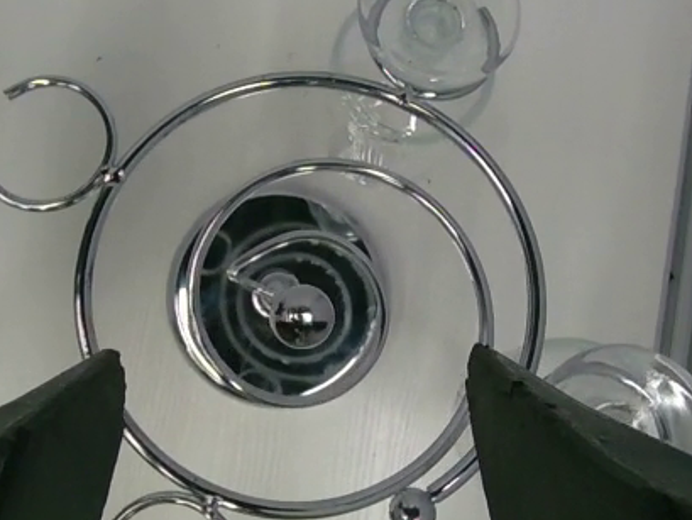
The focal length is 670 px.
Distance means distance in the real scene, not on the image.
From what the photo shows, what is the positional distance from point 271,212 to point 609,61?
0.854 feet

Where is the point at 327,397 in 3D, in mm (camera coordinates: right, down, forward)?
(-12, 89, 427)

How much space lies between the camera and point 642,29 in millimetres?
478

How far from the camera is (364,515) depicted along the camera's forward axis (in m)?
0.435

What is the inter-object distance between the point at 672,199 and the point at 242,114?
0.995 feet

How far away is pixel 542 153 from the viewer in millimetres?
465

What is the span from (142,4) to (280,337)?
24.8 centimetres

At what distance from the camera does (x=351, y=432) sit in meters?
0.439

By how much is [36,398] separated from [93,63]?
39.3 cm

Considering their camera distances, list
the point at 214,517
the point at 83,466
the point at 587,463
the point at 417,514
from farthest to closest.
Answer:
the point at 214,517 → the point at 417,514 → the point at 83,466 → the point at 587,463

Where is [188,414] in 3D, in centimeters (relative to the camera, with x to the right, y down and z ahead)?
(-10.4, 10.2, 43.3)

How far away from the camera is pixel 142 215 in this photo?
44.1cm

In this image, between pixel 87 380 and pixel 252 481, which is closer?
pixel 87 380

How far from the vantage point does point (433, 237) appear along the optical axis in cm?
45.5

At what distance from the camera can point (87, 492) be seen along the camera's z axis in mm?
116

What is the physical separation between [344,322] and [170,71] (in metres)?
0.208

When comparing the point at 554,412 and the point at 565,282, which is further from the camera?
the point at 565,282

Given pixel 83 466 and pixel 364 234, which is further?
pixel 364 234

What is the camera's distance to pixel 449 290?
0.452 m

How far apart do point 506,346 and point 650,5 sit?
0.262m

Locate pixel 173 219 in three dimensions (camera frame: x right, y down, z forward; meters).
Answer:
(-0.116, -0.027, 0.442)

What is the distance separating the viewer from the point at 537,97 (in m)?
0.468

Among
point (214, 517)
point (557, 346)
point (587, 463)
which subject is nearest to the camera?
point (587, 463)
